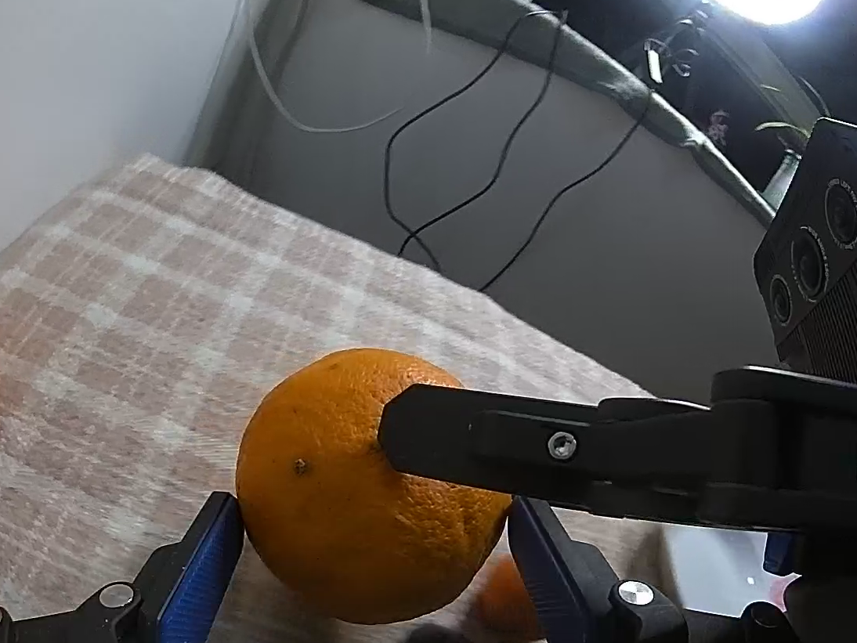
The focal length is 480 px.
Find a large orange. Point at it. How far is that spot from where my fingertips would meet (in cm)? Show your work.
Where the fingertips would meet: at (376, 498), depth ~ 13.1 cm
Large orange: at (375, 543), depth ~ 9.5 cm
Forward = object depth - fingertip depth = 9.5 - 13.1 = -3.6 cm
Right of the fingertips ~ 0.0 cm
Down from the fingertips ~ 0.0 cm
Straight-line distance = sqrt(forward**2 + right**2 + down**2) = sqrt((-3.6)**2 + 0.0**2 + 0.0**2) = 3.6 cm
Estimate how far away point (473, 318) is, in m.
0.288
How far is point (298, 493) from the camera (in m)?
0.099
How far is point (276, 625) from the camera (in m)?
0.132
